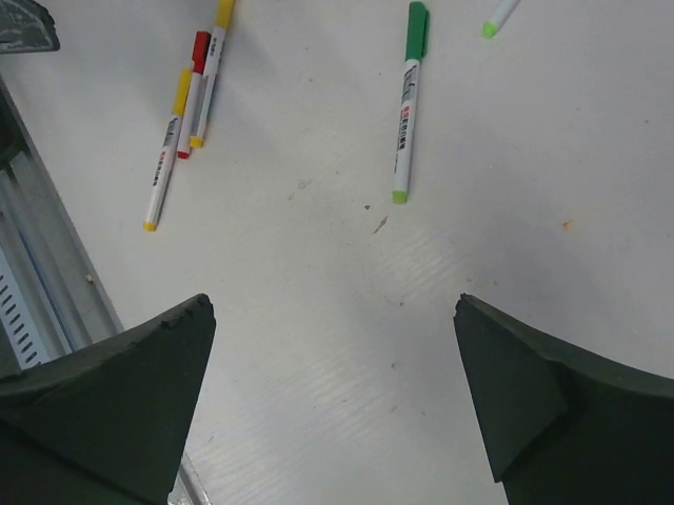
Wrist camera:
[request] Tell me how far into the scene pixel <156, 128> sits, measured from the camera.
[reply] 35.4 centimeters
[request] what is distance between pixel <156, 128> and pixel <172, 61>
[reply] 6.0 centimeters
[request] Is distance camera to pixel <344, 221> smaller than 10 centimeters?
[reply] No
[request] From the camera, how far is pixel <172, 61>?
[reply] 35.4 centimeters
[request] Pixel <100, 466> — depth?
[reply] 7.8 centimeters
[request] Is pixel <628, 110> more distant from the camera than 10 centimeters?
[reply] Yes
